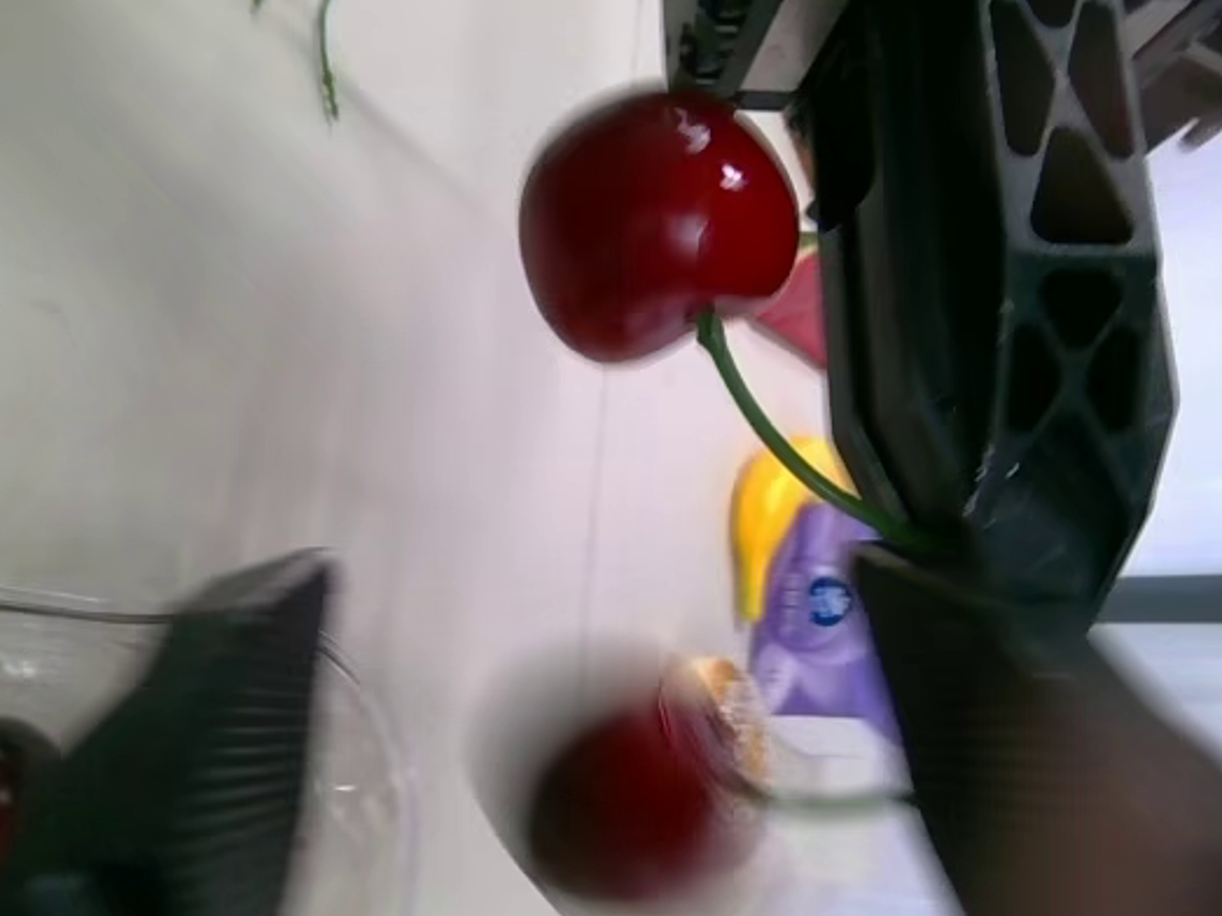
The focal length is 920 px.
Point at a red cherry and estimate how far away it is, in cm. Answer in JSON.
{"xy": [657, 206], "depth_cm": 10.2}
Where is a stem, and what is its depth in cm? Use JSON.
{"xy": [896, 533], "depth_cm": 9.6}
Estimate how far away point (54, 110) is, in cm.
19.9
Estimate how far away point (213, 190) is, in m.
0.23
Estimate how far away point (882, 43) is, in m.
0.09
